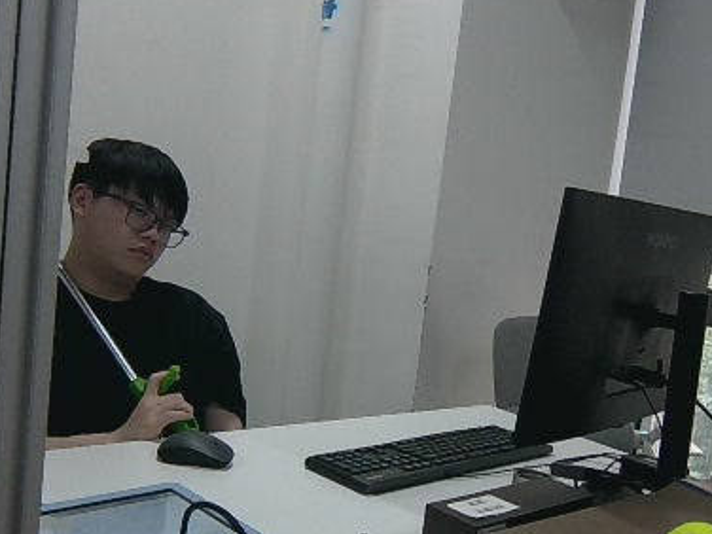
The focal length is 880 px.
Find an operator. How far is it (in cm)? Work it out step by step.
Position in the image: (133, 311)
Edge pixels: (146, 144), (146, 440)
Span in the image = 440 - 144 = 296 px
Actual span: about 49.5 cm
Distance from the camera = focal length * actual span / span in the image = 880 * 49.5 / 296 = 147.2 cm
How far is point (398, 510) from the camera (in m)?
1.174
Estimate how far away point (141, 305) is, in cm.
156.2
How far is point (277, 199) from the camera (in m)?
2.813
